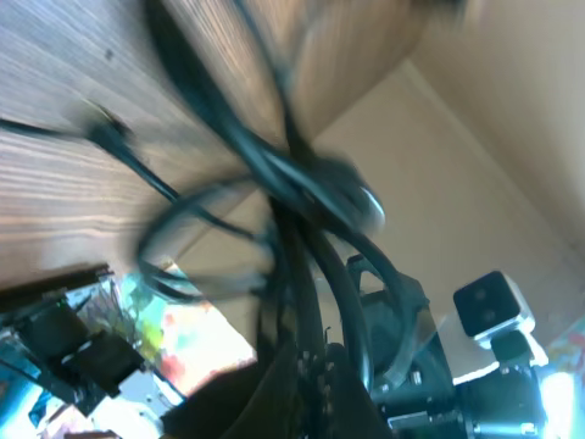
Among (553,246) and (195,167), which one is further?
(553,246)

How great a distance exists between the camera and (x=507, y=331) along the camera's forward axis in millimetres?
250

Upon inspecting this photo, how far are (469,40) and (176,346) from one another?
7.598 ft

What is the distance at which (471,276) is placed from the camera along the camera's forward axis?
972mm

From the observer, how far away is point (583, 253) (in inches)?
37.05

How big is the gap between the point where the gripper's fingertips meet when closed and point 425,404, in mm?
183

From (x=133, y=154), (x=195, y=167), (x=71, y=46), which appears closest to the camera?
(x=71, y=46)

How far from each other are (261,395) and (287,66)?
18.15 inches

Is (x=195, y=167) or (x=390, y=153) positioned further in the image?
(x=390, y=153)

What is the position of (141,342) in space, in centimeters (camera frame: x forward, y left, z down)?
(247.3, 92.2, 75.3)

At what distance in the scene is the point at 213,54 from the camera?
342 mm

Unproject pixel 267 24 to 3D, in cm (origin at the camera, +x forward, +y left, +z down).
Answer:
(36.3, 2.3, -17.8)

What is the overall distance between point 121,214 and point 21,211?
16.3cm

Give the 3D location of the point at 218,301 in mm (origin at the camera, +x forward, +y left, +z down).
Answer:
(1023, 187, 210)

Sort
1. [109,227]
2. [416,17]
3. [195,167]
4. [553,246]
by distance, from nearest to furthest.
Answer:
[109,227]
[195,167]
[416,17]
[553,246]

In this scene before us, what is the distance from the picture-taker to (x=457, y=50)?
2.485ft

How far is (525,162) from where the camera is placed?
848mm

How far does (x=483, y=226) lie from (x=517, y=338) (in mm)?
793

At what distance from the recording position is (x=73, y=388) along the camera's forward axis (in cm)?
45.7

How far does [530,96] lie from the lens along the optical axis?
0.68 meters

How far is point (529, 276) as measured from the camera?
0.96 metres

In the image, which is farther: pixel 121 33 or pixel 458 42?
pixel 458 42

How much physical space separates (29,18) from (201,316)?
2.38 meters

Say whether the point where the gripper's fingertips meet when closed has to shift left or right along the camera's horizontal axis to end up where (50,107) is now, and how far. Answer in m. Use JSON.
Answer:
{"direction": "left", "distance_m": 0.163}

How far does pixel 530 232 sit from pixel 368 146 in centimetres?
46.0

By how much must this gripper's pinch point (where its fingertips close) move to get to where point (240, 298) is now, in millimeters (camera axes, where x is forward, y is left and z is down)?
(917, 135, 165)

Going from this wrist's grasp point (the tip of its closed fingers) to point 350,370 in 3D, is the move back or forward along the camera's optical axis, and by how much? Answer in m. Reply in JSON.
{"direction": "back", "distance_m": 0.020}
